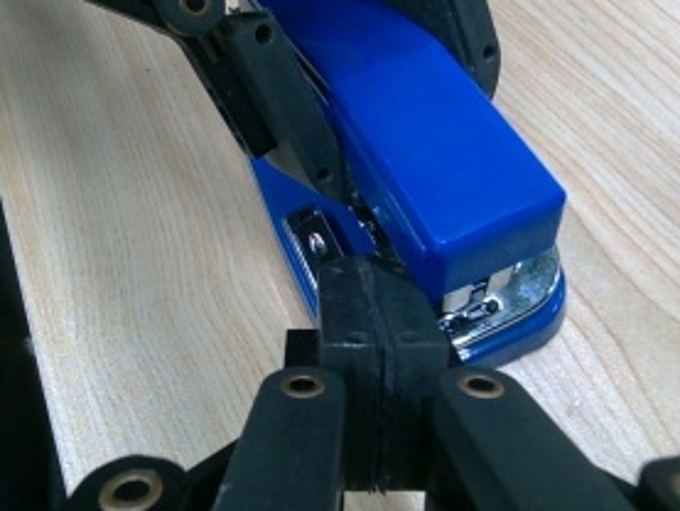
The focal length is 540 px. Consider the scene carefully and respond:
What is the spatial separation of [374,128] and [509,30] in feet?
0.370

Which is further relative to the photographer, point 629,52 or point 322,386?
point 629,52

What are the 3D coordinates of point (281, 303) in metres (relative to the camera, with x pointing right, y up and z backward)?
(-0.015, -0.012, -0.135)

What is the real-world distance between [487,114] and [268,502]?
6.8 cm

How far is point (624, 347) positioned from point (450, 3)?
8.4cm

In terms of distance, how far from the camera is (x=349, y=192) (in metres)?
0.105

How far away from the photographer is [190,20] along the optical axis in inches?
3.36

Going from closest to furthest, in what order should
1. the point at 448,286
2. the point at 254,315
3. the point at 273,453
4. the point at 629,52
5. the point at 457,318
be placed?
the point at 273,453 < the point at 448,286 < the point at 457,318 < the point at 254,315 < the point at 629,52

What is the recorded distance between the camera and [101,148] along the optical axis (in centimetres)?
16.7

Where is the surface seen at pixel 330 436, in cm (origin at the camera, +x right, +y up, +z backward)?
(-0.1, -1.9, -5.7)

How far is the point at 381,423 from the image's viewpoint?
2.81 inches

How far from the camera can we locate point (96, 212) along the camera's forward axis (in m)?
0.155

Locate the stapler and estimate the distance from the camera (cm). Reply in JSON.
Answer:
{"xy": [423, 143], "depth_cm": 8.6}

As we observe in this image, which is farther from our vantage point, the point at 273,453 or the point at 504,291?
the point at 504,291

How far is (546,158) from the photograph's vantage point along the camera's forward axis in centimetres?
15.0

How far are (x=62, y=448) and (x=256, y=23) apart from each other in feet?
0.340

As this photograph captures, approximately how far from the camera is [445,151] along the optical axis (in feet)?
0.278

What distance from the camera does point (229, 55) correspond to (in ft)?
0.304
